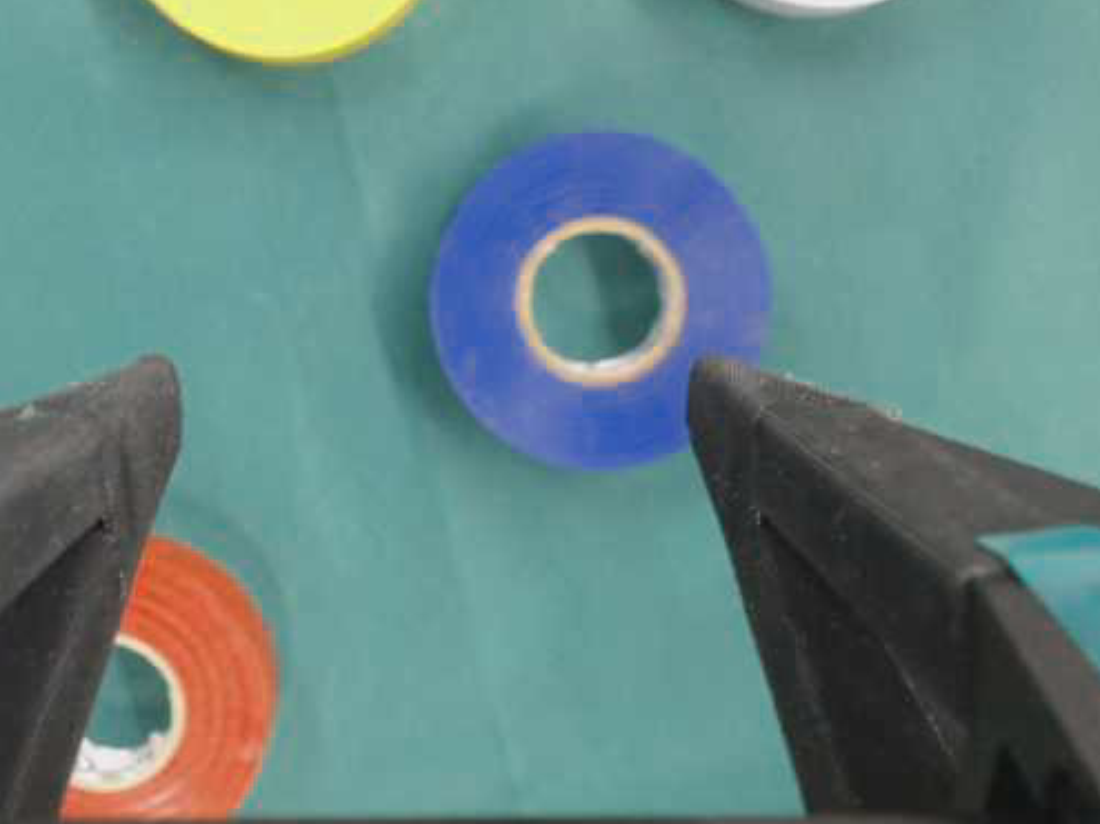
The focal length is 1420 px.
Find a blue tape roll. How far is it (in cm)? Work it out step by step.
Location: (605, 414)
Opposite edges: (489, 426), (702, 166)
Size in the image = √((702 - 489)² + (426 - 166)²) = 336 px
True size ≈ 7.4 cm
Distance from the camera = focal length · true size / size in the image = 1420 · 7.4 / 336 = 31.3 cm
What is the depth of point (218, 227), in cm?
33.0
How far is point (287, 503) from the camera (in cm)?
33.5
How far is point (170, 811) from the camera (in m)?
0.321
